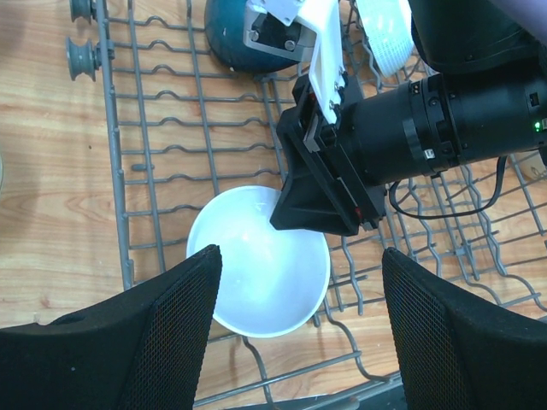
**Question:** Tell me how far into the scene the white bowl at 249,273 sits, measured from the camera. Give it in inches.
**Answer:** Approx. 12.8 inches.

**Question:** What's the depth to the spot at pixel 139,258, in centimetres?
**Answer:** Approx. 31.7 centimetres.

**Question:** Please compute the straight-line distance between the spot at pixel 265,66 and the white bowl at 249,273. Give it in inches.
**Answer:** Approx. 7.7 inches.

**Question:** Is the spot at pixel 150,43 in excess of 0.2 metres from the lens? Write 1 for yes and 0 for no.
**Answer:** 1

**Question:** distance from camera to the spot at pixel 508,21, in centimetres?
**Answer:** Approx. 14.8 centimetres.

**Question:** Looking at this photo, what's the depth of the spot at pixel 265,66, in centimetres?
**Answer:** Approx. 35.3 centimetres.

